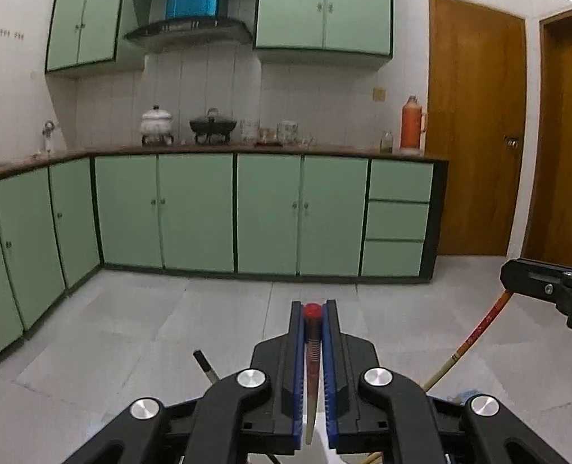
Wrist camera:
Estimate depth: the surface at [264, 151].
183.0cm

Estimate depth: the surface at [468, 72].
210.3cm

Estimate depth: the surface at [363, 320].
165.6cm

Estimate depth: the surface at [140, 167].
188.9cm

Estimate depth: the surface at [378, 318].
165.7cm

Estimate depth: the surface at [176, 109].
228.7cm

